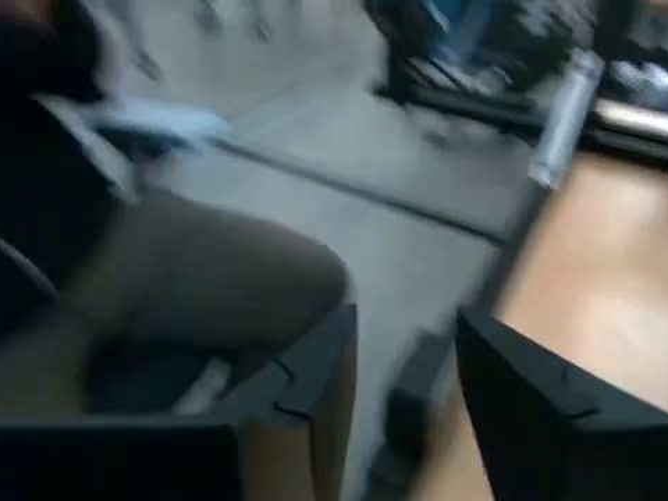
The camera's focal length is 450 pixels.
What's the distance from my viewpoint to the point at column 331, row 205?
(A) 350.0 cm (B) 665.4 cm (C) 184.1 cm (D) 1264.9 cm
(C) 184.1 cm
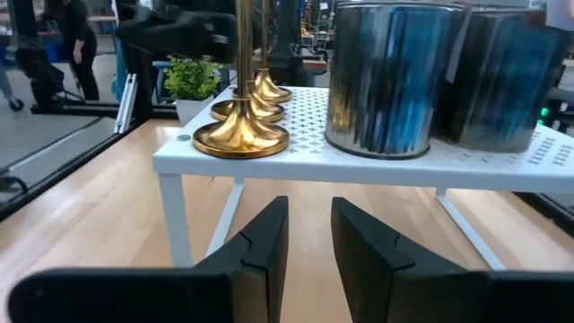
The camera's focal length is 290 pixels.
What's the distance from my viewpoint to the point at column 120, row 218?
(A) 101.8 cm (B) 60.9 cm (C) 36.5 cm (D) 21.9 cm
(C) 36.5 cm
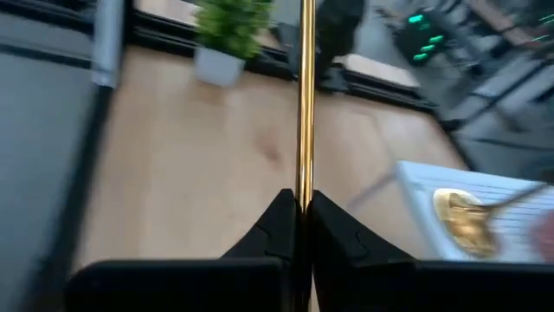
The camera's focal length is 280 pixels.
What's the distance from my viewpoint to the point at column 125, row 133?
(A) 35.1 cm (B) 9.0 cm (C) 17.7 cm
(A) 35.1 cm
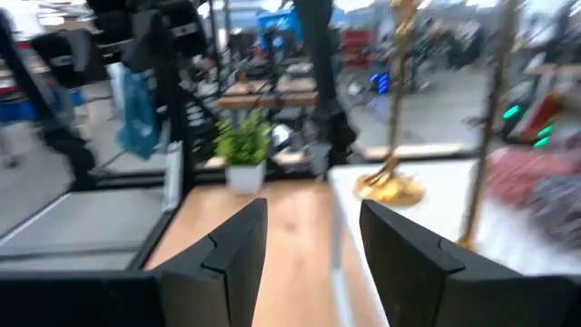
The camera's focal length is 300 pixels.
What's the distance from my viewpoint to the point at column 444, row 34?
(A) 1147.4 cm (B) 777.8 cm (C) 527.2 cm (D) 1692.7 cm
(C) 527.2 cm
